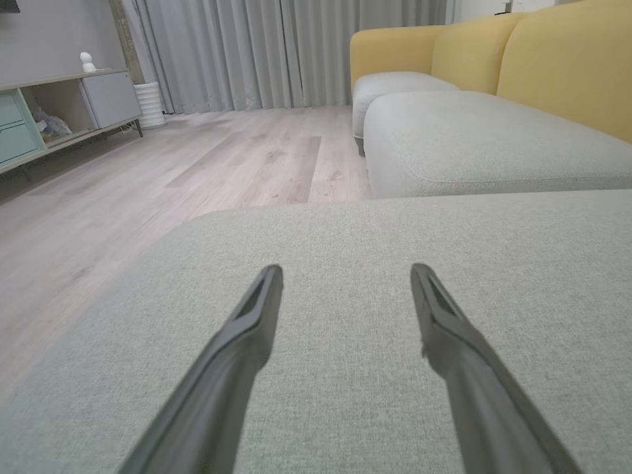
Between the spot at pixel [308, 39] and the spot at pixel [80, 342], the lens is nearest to the spot at pixel [80, 342].
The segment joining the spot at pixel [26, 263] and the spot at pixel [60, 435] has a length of one hundred twenty-four centimetres.
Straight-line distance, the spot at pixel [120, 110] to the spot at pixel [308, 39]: one hundred eighty-eight centimetres.
